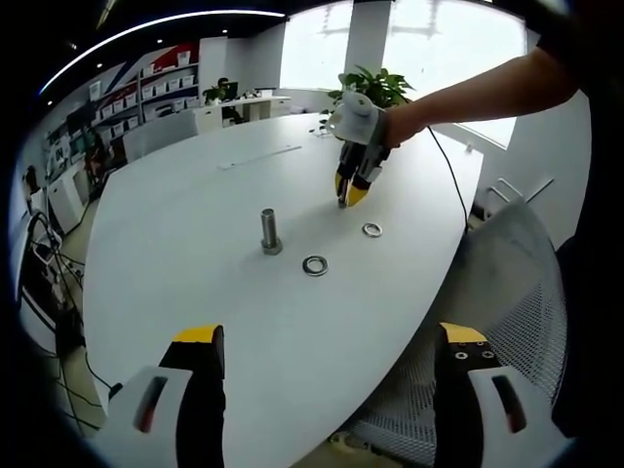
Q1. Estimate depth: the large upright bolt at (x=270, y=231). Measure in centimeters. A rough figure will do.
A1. Around 27 cm

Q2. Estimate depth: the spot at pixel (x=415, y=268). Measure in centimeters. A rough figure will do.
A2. Around 29 cm

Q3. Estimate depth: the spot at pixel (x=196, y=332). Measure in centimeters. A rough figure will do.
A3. Around 9 cm

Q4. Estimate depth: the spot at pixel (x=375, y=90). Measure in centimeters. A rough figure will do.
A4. Around 72 cm

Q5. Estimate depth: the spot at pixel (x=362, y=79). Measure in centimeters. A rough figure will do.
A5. Around 71 cm

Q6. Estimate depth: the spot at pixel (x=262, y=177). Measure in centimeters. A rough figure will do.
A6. Around 47 cm

